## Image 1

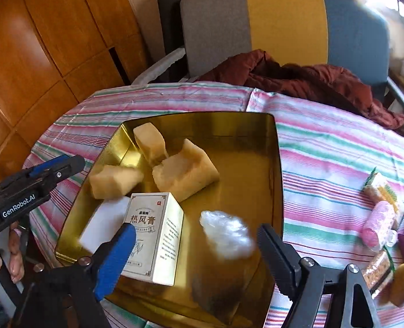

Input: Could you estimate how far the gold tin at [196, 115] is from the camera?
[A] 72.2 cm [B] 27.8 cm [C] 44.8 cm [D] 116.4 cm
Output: [B] 27.8 cm
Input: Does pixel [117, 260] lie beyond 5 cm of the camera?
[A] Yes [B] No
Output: [A] Yes
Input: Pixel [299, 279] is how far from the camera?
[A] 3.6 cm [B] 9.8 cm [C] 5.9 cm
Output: [C] 5.9 cm
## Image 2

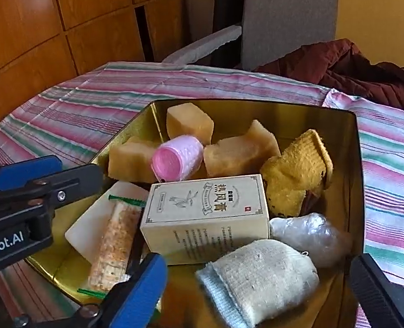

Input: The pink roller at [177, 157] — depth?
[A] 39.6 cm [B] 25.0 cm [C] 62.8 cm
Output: [B] 25.0 cm
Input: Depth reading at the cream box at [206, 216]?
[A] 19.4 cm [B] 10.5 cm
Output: [A] 19.4 cm
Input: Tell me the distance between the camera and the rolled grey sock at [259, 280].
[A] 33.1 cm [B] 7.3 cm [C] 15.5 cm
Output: [C] 15.5 cm
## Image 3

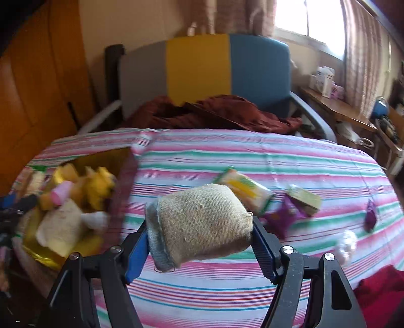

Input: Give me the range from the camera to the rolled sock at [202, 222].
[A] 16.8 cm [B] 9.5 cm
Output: [B] 9.5 cm
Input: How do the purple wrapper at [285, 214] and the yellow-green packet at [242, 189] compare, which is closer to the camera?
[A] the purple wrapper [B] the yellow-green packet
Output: [A] the purple wrapper
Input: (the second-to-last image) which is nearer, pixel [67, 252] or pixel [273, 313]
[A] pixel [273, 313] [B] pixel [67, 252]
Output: [A] pixel [273, 313]
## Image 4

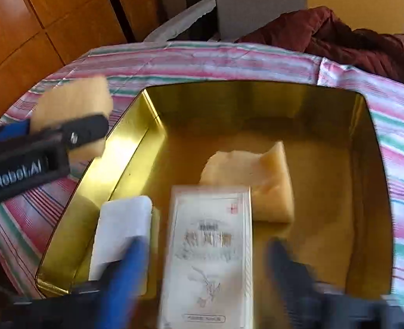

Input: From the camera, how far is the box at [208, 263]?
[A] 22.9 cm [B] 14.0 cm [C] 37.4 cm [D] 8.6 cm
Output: [B] 14.0 cm
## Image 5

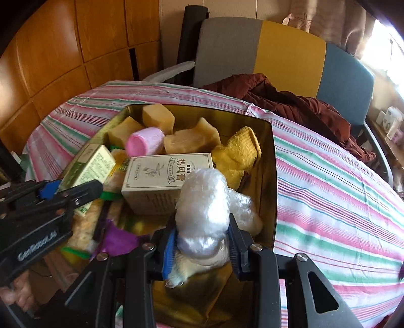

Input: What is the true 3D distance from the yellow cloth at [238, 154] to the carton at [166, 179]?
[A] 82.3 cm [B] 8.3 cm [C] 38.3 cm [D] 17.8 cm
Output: [B] 8.3 cm
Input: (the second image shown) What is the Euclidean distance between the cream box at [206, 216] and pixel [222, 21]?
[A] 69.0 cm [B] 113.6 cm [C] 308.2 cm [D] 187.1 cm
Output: [B] 113.6 cm
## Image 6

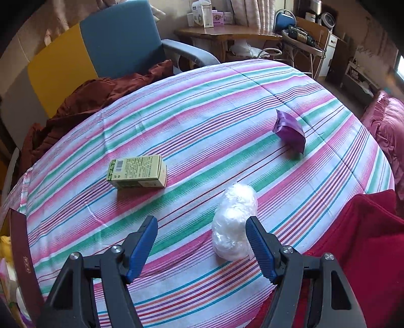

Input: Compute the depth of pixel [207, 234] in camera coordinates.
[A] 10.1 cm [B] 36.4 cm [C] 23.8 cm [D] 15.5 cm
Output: [D] 15.5 cm
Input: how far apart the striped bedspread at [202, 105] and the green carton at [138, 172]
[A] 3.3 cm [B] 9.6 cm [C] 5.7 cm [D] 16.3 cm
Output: [D] 16.3 cm
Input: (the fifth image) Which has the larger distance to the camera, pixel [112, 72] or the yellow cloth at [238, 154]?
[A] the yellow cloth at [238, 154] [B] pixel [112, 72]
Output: [B] pixel [112, 72]
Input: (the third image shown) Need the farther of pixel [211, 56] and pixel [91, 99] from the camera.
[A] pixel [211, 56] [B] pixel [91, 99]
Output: [B] pixel [91, 99]
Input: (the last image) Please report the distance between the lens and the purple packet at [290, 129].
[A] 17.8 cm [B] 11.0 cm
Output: [A] 17.8 cm
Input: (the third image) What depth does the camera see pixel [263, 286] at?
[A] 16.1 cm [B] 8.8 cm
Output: [A] 16.1 cm
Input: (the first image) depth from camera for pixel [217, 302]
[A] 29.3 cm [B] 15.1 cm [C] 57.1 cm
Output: [B] 15.1 cm
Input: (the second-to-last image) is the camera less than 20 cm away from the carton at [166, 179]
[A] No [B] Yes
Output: [B] Yes
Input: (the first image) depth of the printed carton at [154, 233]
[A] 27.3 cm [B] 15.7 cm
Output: [B] 15.7 cm
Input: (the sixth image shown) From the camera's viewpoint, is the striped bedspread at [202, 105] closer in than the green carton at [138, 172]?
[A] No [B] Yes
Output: [A] No
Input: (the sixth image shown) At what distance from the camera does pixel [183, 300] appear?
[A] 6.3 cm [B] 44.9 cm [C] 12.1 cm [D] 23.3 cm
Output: [C] 12.1 cm
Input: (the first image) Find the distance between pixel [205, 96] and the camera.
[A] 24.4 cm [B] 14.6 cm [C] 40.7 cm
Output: [C] 40.7 cm
